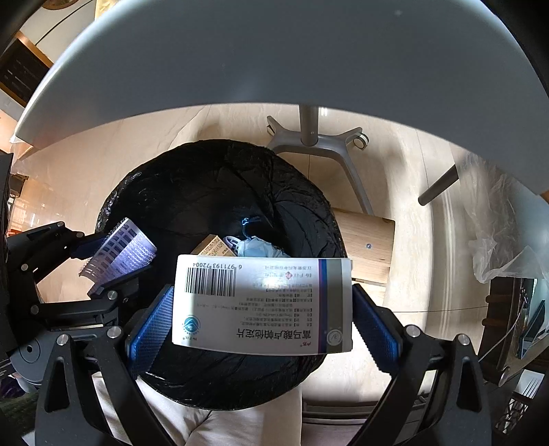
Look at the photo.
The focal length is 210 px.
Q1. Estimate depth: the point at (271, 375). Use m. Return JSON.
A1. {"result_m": 0.134}

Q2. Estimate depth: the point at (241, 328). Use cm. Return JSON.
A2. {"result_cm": 9.5}

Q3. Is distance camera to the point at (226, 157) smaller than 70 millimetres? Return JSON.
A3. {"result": false}

